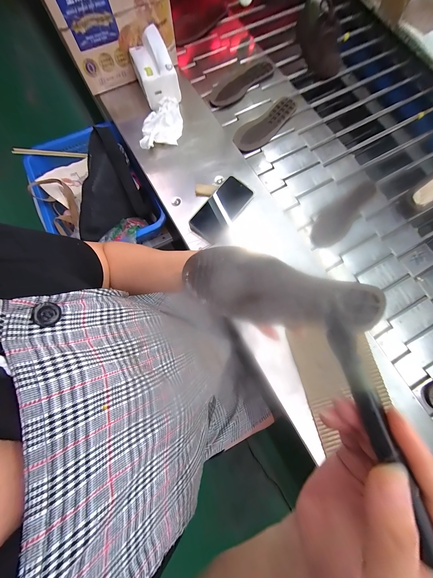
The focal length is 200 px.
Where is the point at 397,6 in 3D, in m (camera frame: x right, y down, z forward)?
(0.611, -0.953, 0.668)

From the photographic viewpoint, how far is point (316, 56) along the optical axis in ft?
2.202

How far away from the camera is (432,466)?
10.0cm

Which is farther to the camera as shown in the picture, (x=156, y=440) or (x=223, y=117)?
(x=223, y=117)

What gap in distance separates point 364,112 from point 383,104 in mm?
85

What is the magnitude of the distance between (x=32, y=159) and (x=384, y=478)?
94.1 cm

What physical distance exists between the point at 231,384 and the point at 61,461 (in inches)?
16.59

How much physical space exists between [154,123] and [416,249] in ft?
2.484

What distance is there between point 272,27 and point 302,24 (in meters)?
0.119

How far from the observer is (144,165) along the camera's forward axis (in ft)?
1.736

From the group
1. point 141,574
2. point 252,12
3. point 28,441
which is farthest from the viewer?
point 252,12

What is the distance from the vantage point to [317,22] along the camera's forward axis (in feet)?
2.074

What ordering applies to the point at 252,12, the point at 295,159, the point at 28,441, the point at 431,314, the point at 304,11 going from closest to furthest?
the point at 28,441, the point at 431,314, the point at 295,159, the point at 304,11, the point at 252,12

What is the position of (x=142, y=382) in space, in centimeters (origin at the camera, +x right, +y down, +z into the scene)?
(-6.9, 8.8, 18.5)

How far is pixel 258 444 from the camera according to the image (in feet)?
3.061

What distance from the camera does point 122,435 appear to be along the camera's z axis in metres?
0.165

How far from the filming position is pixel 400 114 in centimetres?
64.4

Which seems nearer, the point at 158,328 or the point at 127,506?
the point at 127,506

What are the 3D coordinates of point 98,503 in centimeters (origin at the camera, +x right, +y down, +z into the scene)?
(-8.2, 15.0, 13.8)

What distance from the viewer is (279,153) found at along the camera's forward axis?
585mm

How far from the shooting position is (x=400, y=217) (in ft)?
1.786

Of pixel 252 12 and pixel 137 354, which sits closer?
pixel 137 354

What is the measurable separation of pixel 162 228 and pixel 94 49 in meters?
0.459
